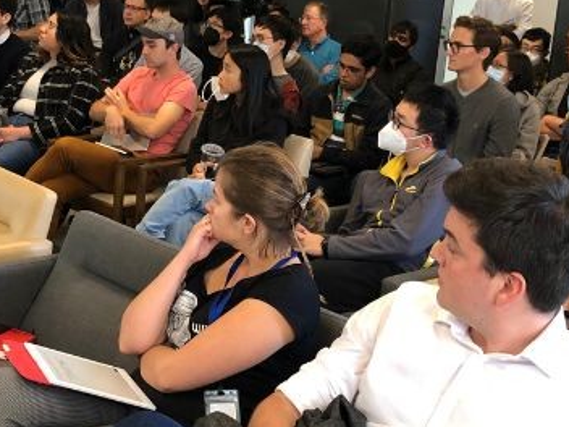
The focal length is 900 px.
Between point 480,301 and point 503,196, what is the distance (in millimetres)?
189

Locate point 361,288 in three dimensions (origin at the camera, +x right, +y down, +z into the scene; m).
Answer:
(0.29, 0.28, 3.45)

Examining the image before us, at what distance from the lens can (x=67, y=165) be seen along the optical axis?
178 inches

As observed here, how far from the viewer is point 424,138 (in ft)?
11.2

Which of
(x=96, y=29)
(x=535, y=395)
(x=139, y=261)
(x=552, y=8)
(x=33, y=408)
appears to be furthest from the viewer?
(x=552, y=8)

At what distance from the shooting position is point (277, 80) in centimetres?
504

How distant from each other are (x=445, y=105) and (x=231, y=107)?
129 centimetres

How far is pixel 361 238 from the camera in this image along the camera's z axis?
3440 mm

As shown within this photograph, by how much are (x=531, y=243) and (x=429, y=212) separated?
1803 mm

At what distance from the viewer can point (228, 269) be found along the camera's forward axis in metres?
2.28

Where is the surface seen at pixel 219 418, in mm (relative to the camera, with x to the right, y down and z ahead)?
(-136, 422, 1885)

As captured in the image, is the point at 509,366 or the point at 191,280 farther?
the point at 191,280

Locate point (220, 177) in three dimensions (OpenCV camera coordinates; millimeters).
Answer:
(-156, -89, 2193)

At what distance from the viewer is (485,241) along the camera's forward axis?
1585mm

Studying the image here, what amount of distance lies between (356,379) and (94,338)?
111 centimetres

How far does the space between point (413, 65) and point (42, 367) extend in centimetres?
428

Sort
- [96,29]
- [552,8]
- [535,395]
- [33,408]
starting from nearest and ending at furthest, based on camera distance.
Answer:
1. [535,395]
2. [33,408]
3. [96,29]
4. [552,8]

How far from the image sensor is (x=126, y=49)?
676 centimetres

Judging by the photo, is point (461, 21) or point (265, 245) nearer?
point (265, 245)

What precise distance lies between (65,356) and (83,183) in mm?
2396

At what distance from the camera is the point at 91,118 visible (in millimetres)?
4899

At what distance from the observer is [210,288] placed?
7.52 feet
